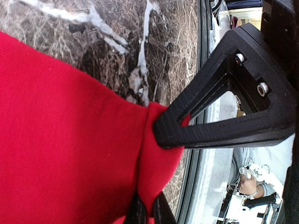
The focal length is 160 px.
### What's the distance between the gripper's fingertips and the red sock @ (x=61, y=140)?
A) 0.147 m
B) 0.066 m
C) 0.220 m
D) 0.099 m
B)

